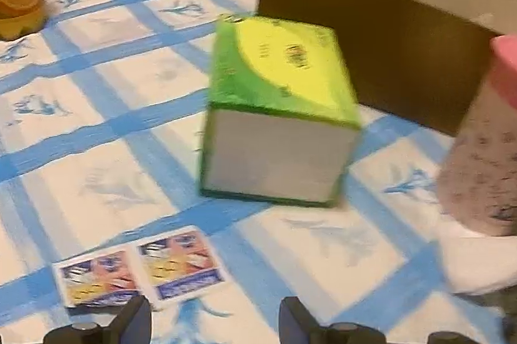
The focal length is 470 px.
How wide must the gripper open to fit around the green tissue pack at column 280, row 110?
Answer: 3.8 inches.
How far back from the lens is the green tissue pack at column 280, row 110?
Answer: 10.8 inches.
